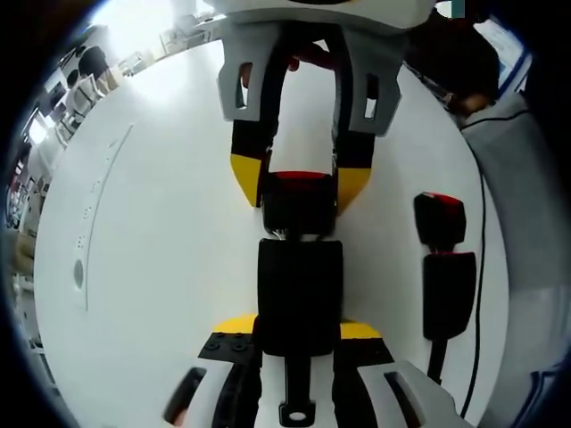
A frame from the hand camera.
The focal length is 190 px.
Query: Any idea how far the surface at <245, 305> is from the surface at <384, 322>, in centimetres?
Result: 10.6 cm.
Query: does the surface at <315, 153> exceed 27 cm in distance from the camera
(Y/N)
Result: N.
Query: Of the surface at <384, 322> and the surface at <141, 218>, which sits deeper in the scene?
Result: The surface at <141, 218>.
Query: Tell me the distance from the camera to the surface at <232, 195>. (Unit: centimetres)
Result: 15.0 cm.
